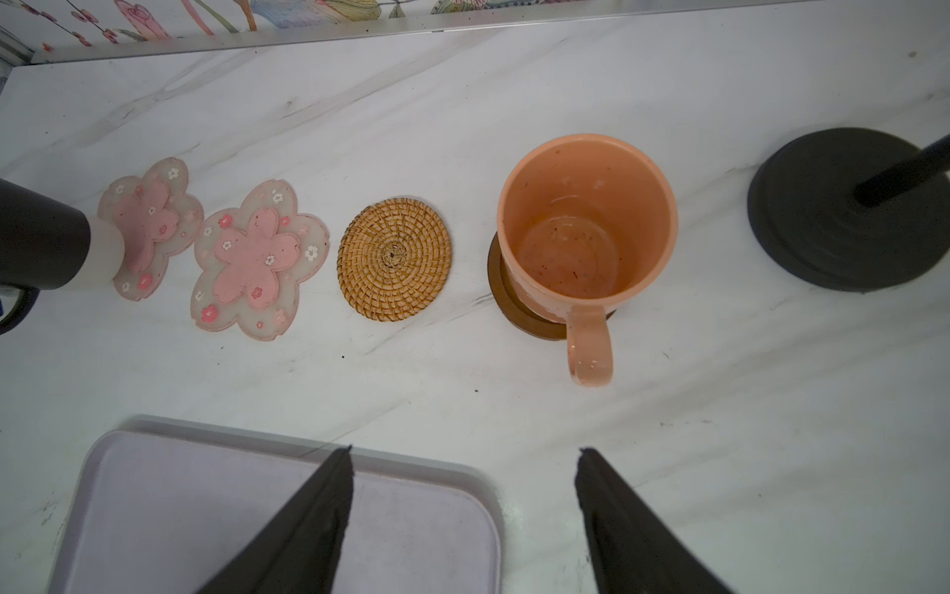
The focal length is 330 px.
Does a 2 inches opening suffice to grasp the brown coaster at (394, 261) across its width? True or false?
False.
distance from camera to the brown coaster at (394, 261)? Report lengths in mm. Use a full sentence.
From the lens, the brown coaster at (394, 261) is about 294 millimetres away.
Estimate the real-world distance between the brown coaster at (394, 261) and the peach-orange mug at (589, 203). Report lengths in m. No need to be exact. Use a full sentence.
The estimated distance from the peach-orange mug at (589, 203) to the brown coaster at (394, 261) is 0.17 metres.
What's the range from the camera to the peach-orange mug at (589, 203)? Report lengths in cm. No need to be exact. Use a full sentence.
The peach-orange mug at (589, 203) has a depth from the camera of 23 centimetres.
